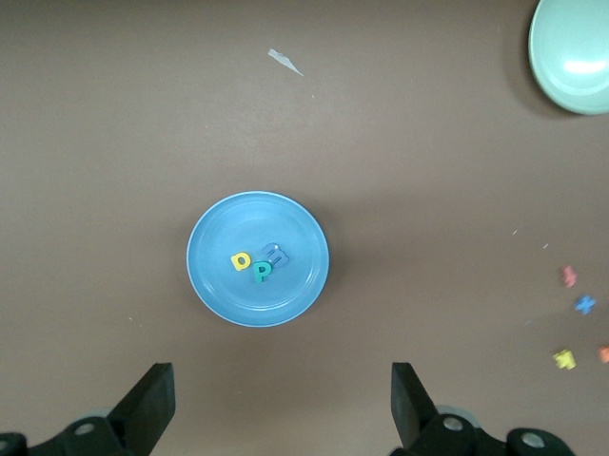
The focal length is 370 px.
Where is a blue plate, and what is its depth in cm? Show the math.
Position in the image: (261, 287)
Opposite edges: (186, 258), (328, 258)
Span in pixels = 328 - 186 = 142 px
True span ≈ 19.9 cm
Distance = focal length × true span / span in pixels = 370 × 19.9 / 142 = 51.9 cm
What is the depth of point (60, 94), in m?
0.485
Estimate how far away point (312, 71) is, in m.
0.499
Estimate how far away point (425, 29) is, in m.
0.497
